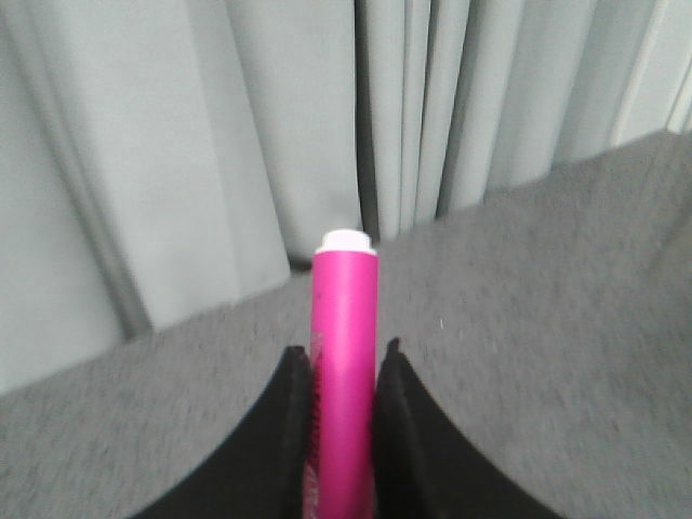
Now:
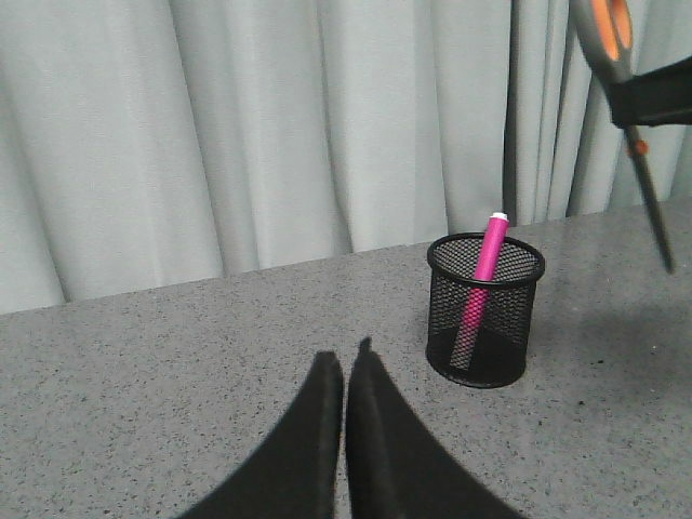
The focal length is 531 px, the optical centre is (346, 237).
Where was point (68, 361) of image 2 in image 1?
out of view
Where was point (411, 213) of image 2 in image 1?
[229, 264]
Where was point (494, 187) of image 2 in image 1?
[348, 193]
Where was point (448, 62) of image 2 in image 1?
[257, 28]
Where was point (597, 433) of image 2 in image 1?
out of view
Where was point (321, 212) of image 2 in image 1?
[76, 294]
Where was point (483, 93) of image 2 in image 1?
[319, 71]
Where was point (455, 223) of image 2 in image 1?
[300, 243]
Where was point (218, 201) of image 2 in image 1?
out of view
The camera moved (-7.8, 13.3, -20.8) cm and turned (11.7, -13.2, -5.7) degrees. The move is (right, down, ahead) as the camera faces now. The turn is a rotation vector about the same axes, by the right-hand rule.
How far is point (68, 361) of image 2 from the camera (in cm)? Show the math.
Match in image 1: out of view, so can't triangulate
Depth ≈ 45.4 cm
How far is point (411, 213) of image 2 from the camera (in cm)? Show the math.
Match in image 1: (229, 264)
Lens distortion: small
Corrected for the turn = (229, 264) rotated by (-11.7, 13.2, 5.7) degrees = (344, 368)
Parallax in y = 368 - 213 = 155 px
Pixels from centre = 368 - 237 = 131 px
Depth = (focal length · move down - pixels from centre · move ahead) / parallax = (531 · 13.3 - 131 · (-20.8)) / 155 = (7062.3 - (-2724.8)) / 155 = 9787.1 / 155 = 63.1 cm
